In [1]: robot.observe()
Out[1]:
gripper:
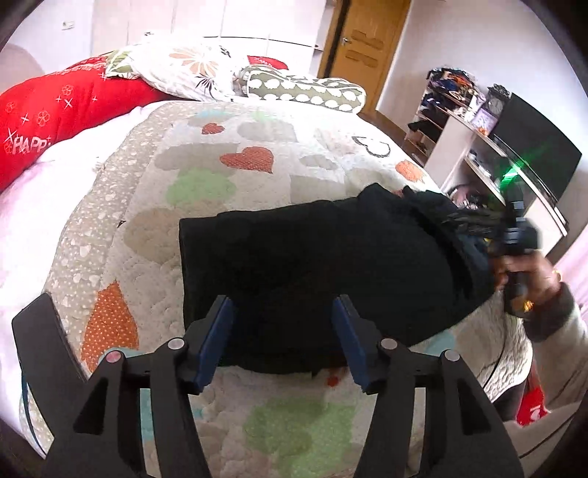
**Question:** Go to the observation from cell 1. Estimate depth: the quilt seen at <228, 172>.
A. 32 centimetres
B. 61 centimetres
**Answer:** A

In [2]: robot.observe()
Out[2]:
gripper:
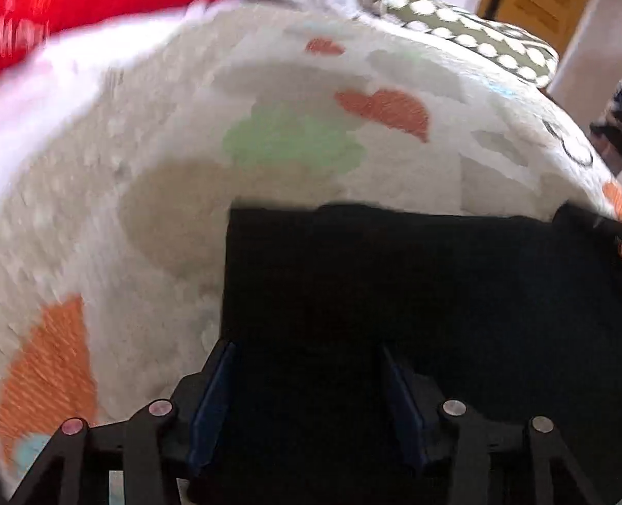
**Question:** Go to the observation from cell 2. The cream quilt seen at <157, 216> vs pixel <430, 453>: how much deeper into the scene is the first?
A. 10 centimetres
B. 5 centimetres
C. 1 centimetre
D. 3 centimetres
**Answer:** A

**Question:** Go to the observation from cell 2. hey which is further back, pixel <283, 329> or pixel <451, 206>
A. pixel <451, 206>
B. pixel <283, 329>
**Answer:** A

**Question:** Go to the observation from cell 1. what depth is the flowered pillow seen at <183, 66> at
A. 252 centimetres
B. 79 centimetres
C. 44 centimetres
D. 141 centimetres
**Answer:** C

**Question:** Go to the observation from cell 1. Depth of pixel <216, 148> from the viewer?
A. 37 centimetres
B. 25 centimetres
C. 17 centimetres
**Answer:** A

